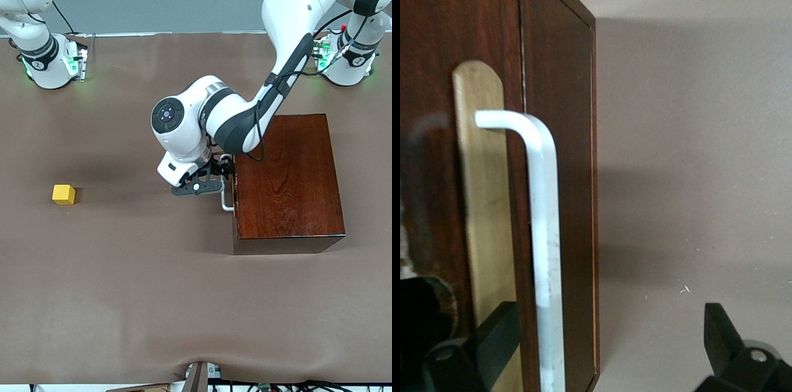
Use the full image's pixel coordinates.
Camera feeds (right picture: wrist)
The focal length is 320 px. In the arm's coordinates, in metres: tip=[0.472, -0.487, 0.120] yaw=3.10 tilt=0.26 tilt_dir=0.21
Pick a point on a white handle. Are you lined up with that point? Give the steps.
White handle: pixel (543, 245)
Going straight down, the gripper lands at: (656, 245)
Gap right in the image ≈ -0.022 m
Gap up in the image ≈ 0.046 m
Image right, in the arm's axes = (cos(yaw), sin(yaw)) = (cos(3.10), sin(3.10)) = (-0.999, 0.042)
Image up, in the arm's axes = (-sin(yaw), cos(yaw)) = (-0.042, -0.999)
Move = gap right × image right + gap up × image up = -0.022 × (-0.999, 0.042) + 0.046 × (-0.042, -0.999) = (0.020, -0.047) m
Goal = tip + move = (0.472, -0.487) + (0.020, -0.047) = (0.492, -0.534) m
Distance to move = √(0.020² + (-0.047)²) = 0.051 m
Lined up (within 0.02 m)? 0.051 ≥ 0.02, so no
